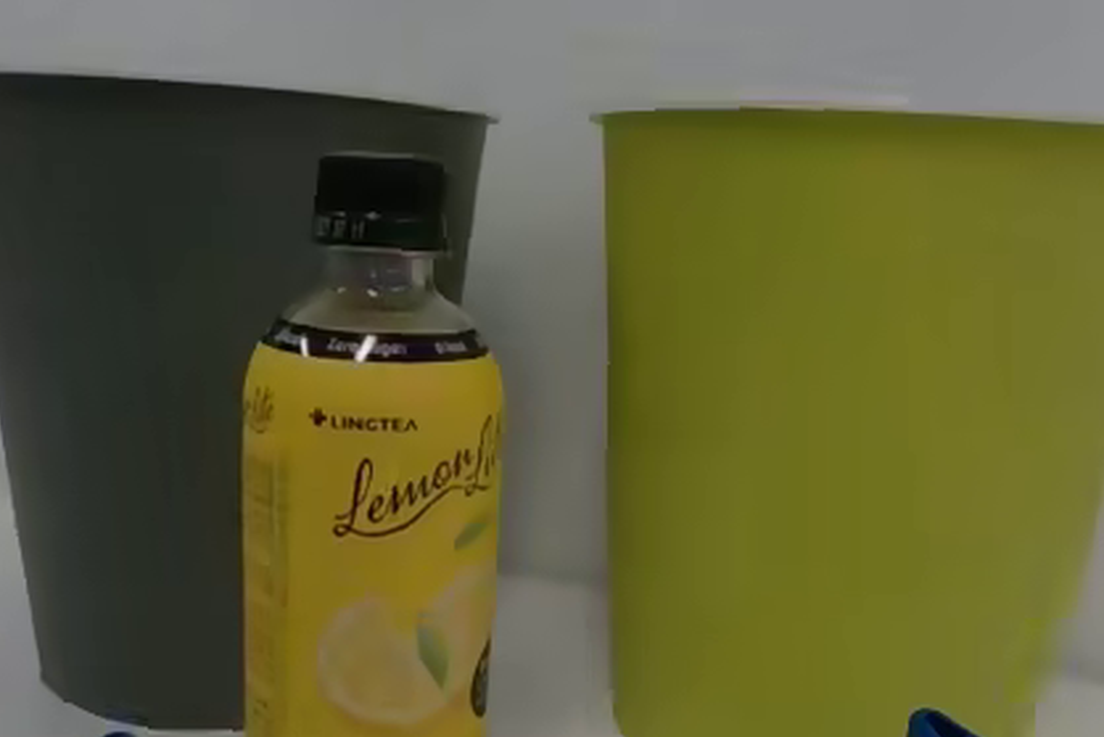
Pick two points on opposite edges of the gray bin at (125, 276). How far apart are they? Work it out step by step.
True size ≈ 22.7 cm
Opposite edges: (171, 727), (217, 84)
Apparent size = √((217 - 171)² + (727 - 84)²) = 645 px
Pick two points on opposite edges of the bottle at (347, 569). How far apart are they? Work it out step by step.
True size ≈ 6.0 cm
Opposite edges: (244, 569), (495, 569)
Apparent size = 495 - 244 = 251 px
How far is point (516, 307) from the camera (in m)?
0.52
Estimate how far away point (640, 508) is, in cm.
36.3
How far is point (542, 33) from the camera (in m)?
0.48
